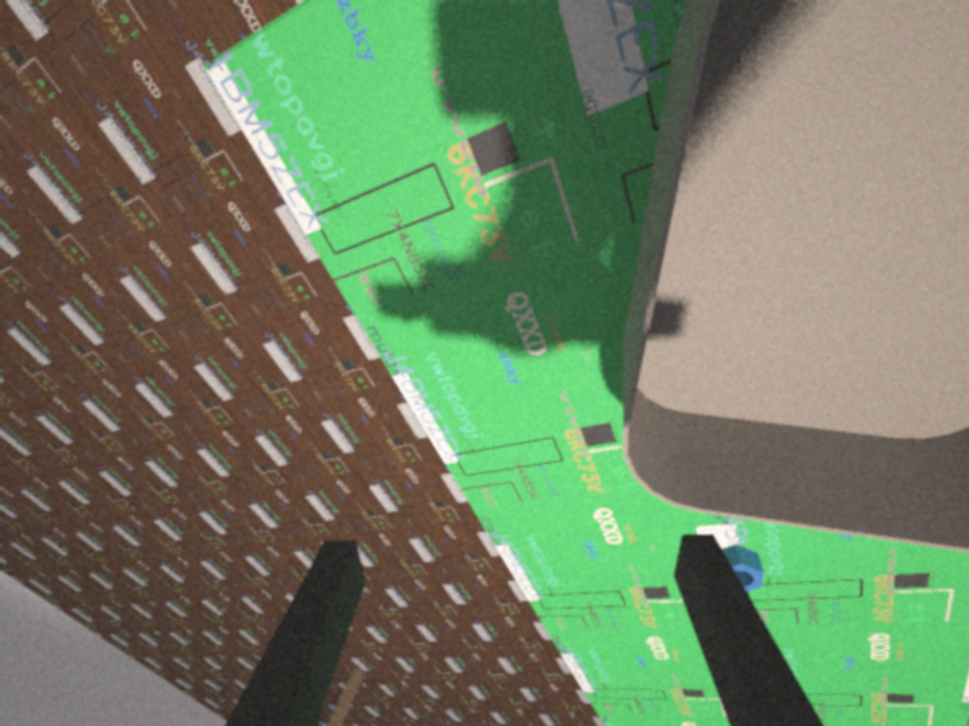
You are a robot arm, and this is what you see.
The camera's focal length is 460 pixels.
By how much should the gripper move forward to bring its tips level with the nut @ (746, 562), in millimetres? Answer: Approx. 147 mm.
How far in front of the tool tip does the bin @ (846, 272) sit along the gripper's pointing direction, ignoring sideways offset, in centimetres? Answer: 13.1 cm from the fingertips.
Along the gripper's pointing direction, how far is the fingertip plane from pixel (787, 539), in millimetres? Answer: Still 154 mm.
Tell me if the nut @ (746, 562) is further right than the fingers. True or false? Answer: True.
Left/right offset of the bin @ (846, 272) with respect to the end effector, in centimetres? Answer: 15.7 cm to the right, more or less.
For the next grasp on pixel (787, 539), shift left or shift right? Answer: Hmm, right.
